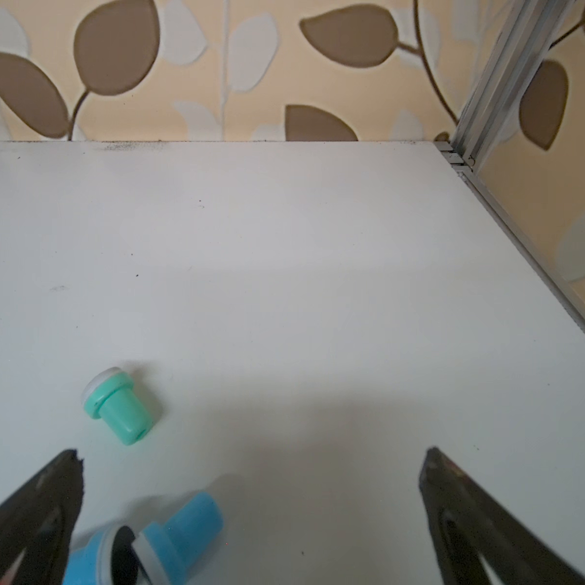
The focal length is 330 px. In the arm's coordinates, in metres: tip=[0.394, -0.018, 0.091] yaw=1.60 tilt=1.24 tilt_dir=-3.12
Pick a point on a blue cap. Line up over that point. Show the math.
Blue cap: at (171, 545)
Spot straight below the gripper: (249, 531)
Offset right in the image: about -0.031 m
Offset up in the image: about -0.008 m
Image right, in the arm's axes = (cos(yaw), sin(yaw)) = (cos(1.60), sin(1.60)) = (-0.029, 1.000)
Image up, in the arm's axes = (-sin(yaw), cos(yaw)) = (-1.000, -0.029)
Move = offset right * image right + offset up * image up = -0.031 * (-0.029, 1.000) + (-0.008) * (-1.000, -0.029) = (0.009, -0.031) m
Goal = tip + move = (0.394, -0.018) + (0.009, -0.031) = (0.403, -0.049) m
Length of the move = sqrt(0.009^2 + (-0.031)^2) = 0.032 m
Already lined up (within 0.02 m)? 0.032 >= 0.02, so no
